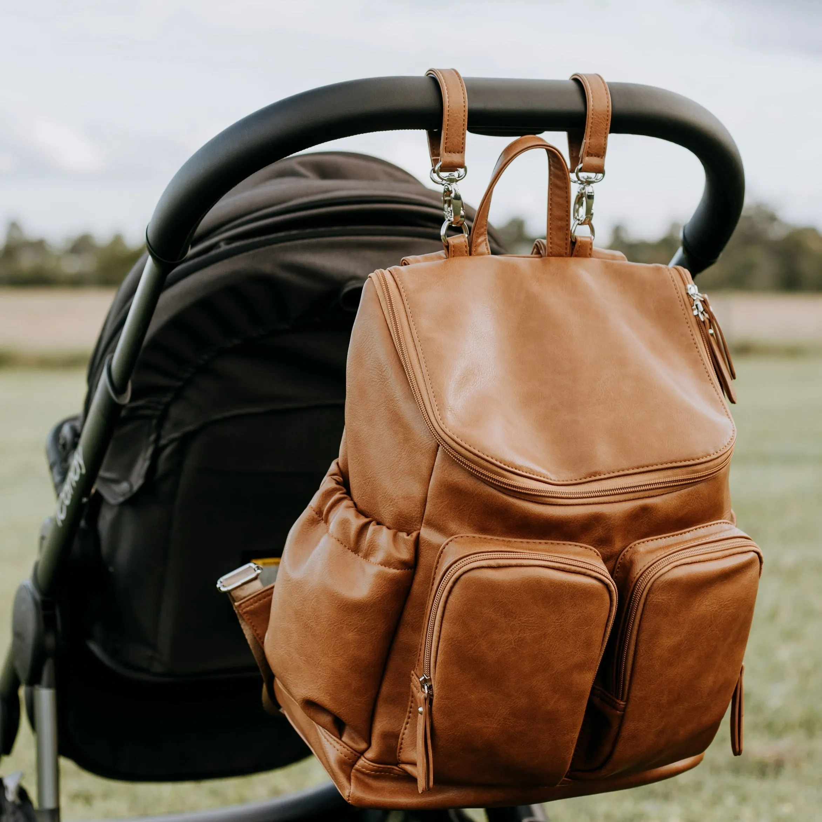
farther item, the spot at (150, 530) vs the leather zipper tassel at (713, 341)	the spot at (150, 530)
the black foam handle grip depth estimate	91.7cm
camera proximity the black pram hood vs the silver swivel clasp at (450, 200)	the silver swivel clasp
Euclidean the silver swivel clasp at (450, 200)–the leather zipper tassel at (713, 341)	22.8cm
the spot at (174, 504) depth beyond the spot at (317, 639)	25.7cm
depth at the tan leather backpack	90.5cm
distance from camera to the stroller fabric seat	119.3cm
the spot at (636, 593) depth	91.9cm
